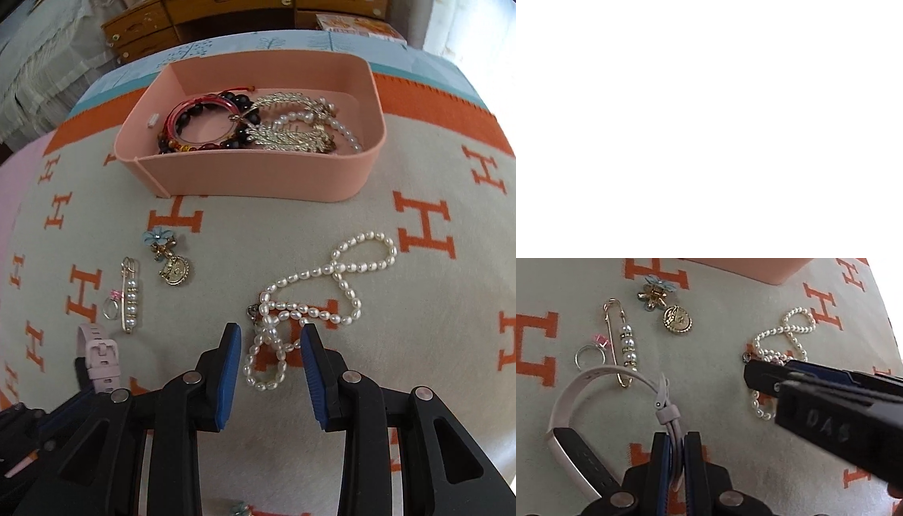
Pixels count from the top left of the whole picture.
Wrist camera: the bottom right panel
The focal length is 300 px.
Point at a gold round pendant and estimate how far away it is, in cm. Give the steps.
Position in the image: (679, 321)
Opposite edges: (669, 306), (683, 334)
Apparent span = √((683 − 669)² + (334 − 306)²) = 31 px
Real span ≈ 2.3 cm
Distance from the camera = focal length × real span / apparent span = 300 × 2.3 / 31 = 22.3 cm
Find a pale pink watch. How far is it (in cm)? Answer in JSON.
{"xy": [569, 437], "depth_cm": 14.9}
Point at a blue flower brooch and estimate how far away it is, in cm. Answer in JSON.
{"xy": [656, 294], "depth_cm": 20.7}
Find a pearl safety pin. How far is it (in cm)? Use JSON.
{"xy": [625, 345], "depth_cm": 19.1}
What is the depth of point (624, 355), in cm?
18.9
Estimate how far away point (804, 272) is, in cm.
30.6
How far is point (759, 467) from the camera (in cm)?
19.9
